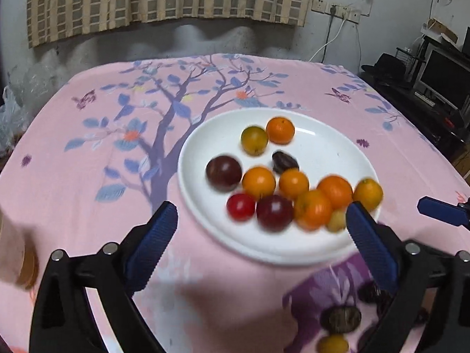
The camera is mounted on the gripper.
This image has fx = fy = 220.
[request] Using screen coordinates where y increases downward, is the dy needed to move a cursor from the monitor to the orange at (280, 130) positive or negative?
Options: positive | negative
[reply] positive
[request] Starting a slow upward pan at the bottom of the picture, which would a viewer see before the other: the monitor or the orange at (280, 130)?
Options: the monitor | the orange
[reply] the orange
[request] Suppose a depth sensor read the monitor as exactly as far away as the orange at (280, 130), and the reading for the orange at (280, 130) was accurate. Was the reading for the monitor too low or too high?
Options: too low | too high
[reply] too low
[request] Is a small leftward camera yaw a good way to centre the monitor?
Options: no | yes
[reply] no
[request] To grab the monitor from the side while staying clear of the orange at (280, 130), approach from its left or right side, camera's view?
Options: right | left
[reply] right
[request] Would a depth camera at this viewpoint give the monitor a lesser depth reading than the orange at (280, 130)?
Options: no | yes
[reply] no
